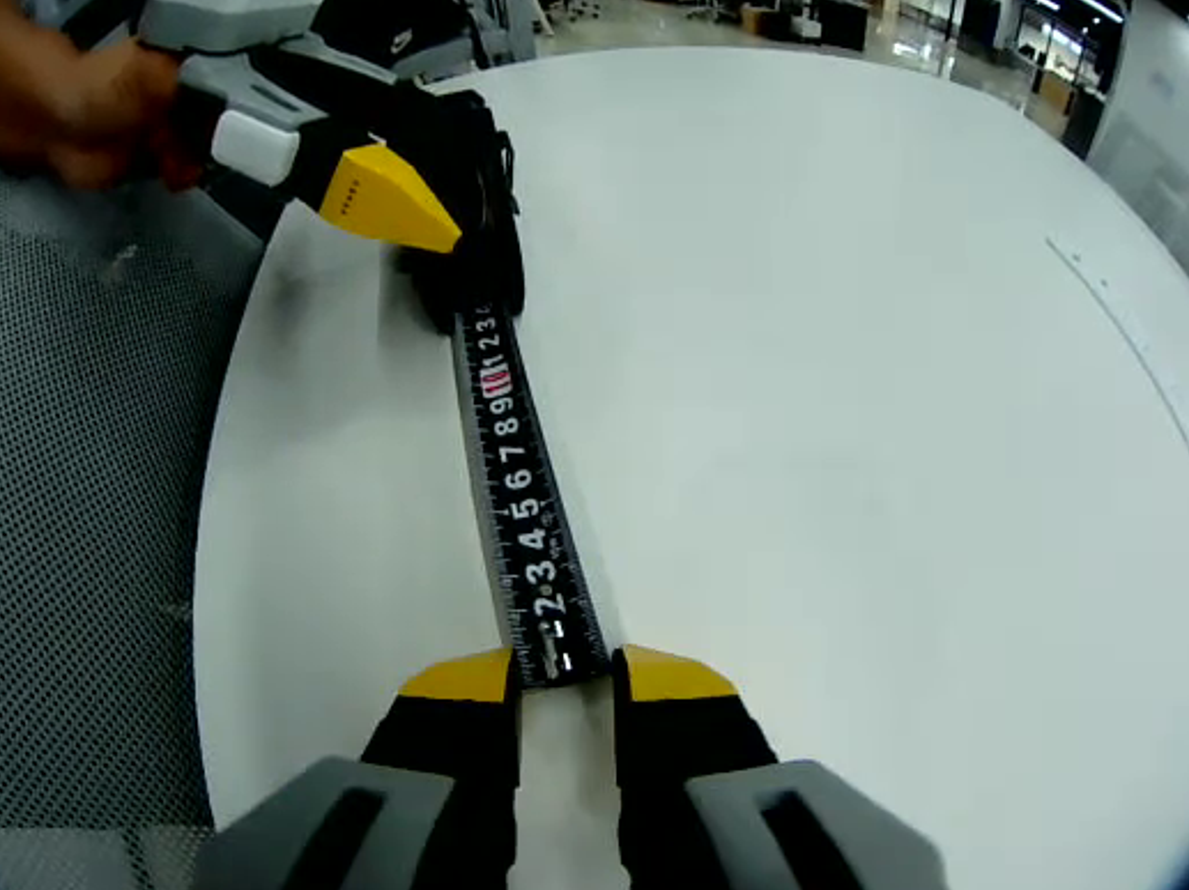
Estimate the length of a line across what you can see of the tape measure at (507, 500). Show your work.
Actual span ≈ 2.3 cm
Endpoints: (480, 508), (555, 486)
Span in the image = √((555 - 480)² + (508 - 486)²) = 78 px
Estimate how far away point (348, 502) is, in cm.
16.0
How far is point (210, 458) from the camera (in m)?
0.177
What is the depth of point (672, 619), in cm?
13.1
